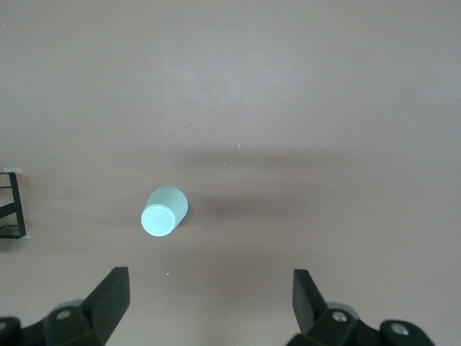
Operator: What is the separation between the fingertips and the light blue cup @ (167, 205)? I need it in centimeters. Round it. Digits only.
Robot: 31
